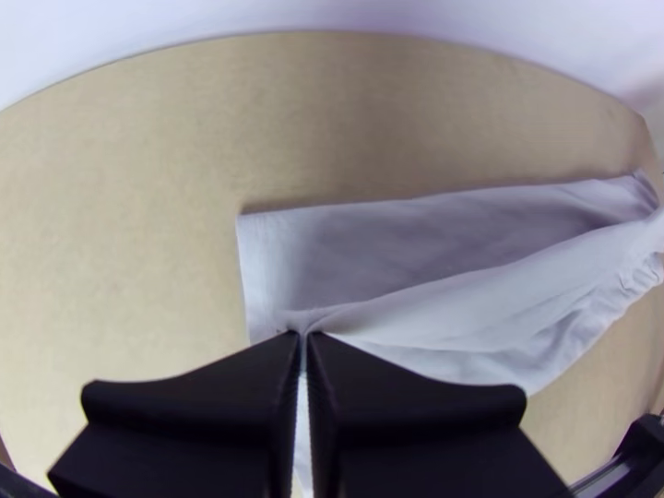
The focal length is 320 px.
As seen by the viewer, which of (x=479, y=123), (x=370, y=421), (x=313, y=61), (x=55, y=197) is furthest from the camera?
(x=479, y=123)

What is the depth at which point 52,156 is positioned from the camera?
0.171 m

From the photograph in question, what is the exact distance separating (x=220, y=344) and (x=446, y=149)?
231 mm

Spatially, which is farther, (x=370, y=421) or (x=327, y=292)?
(x=327, y=292)

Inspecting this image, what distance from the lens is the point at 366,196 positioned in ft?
0.743

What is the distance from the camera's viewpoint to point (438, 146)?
24.7 centimetres

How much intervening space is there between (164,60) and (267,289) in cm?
20.3

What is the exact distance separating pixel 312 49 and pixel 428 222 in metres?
0.170

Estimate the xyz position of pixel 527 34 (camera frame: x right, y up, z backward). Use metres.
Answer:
(0.253, 0.266, -0.272)

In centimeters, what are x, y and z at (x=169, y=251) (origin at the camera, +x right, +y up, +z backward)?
(-10.7, -0.1, -19.1)

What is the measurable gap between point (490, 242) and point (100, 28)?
0.346 meters

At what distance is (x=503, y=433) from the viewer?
4.2cm

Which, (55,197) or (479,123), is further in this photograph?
(479,123)

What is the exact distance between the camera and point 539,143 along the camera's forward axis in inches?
11.23

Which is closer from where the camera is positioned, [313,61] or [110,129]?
[110,129]

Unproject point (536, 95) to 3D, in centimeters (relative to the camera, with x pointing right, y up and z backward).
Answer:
(25.4, 18.6, -29.7)

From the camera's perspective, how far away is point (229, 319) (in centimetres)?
19.6

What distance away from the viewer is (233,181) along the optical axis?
0.205 metres

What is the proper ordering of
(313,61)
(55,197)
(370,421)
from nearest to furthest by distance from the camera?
(370,421)
(55,197)
(313,61)

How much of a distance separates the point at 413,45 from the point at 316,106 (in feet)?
0.434

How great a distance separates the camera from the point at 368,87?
0.779ft

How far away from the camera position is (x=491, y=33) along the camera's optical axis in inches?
10.87

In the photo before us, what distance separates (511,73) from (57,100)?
1.533 ft
